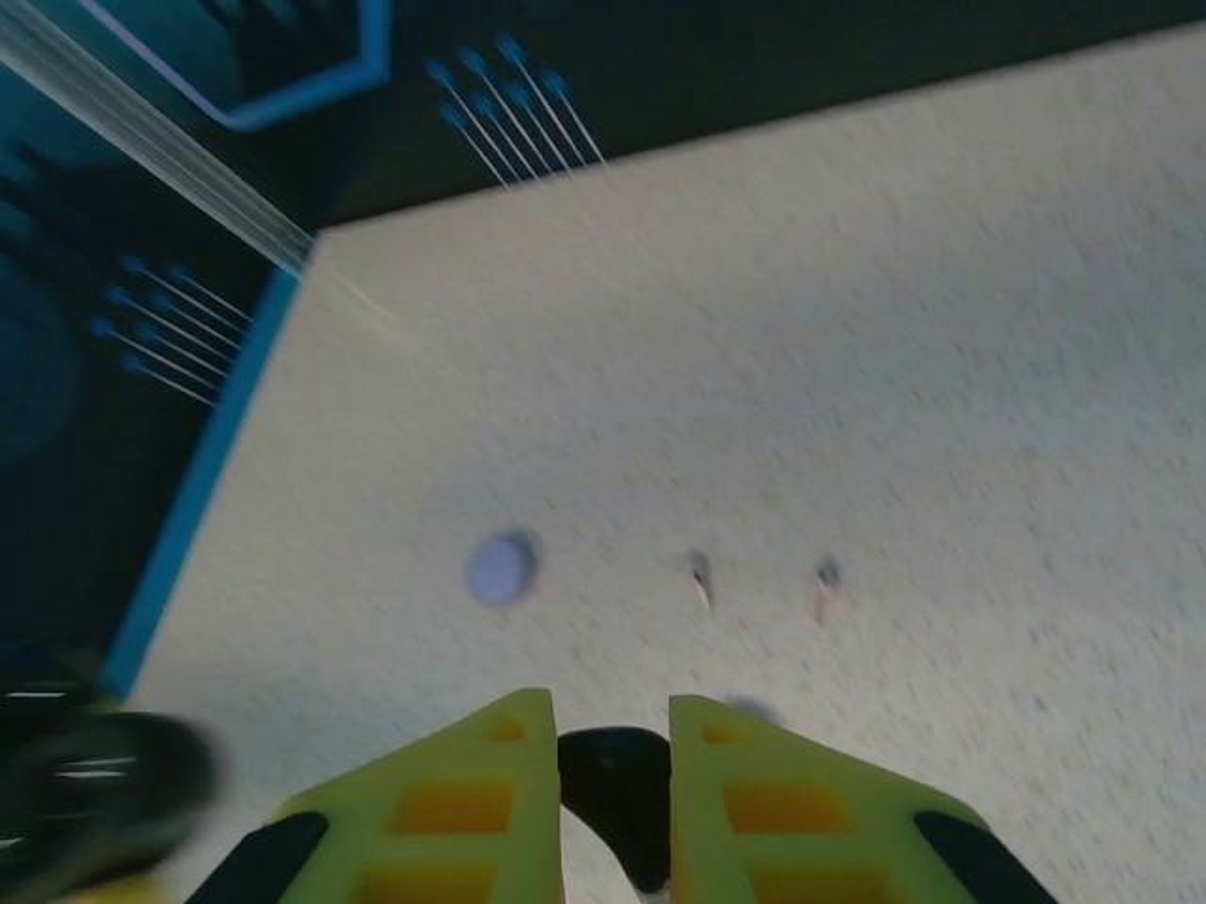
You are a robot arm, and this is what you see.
Prompt: What gripper opening do I need for the round pale case (millimetres)? A rough figure will do. Leave out the unit.
Response: 50

Prompt: What depth would a depth sensor at the camera report for the black earbud (millimetres)? A rough figure will do. Leave out the unit.
Response: 89

Prompt: Depth of the round pale case from the viewer (millimetres)? A rough figure will do. Leave out the unit.
Response: 498

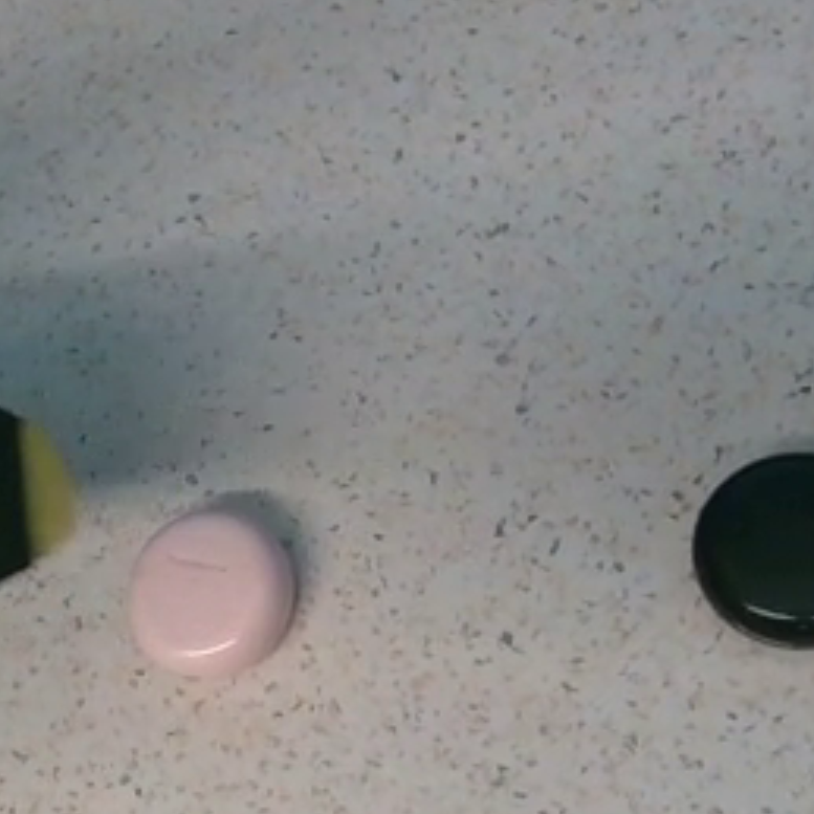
Prompt: What gripper opening do I need for the pink case at pixel 212,589 (millimetres)? A rough figure will do. Leave out the unit.
Response: 48

Prompt: What depth would a depth sensor at the camera report for the closed black case at pixel 799,548 (millimetres)? A rough figure will do. Leave out the unit.
Response: 293

Prompt: Depth of the pink case at pixel 212,589 from the viewer (millimetres)? A rough figure will do. Leave out the unit.
Response: 347

